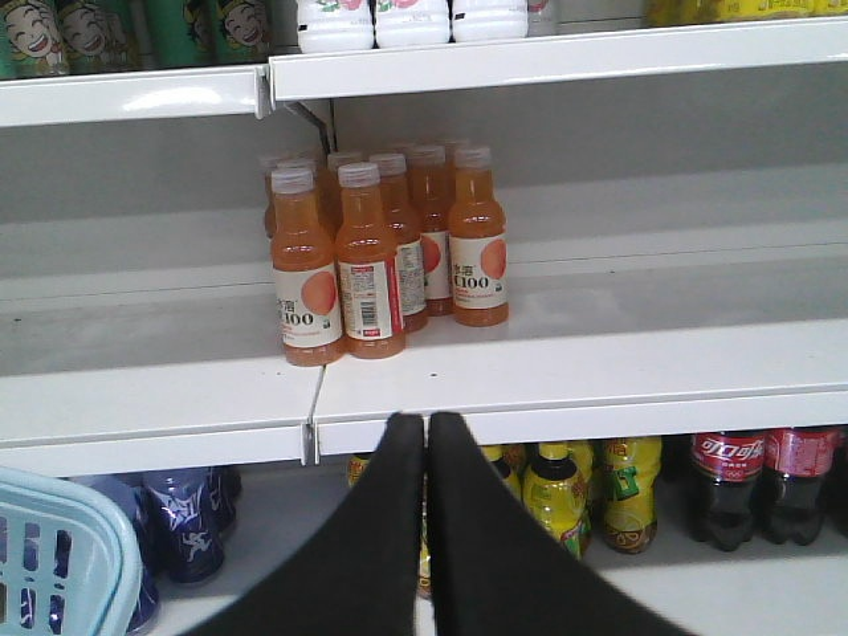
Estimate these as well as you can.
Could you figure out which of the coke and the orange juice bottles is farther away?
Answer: The coke
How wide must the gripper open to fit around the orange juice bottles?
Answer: 0.058 m
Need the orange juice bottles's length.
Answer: 0.200 m
